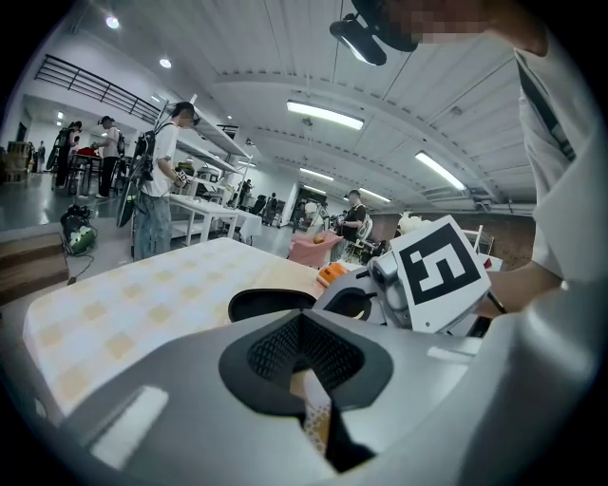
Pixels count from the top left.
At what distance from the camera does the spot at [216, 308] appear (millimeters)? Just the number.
213
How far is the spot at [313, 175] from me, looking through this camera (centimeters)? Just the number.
468.6
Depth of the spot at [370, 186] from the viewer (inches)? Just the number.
179.6
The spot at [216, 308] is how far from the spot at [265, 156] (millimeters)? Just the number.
5522
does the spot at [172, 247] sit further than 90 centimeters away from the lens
Yes.
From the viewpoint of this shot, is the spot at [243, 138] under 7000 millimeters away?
Yes.
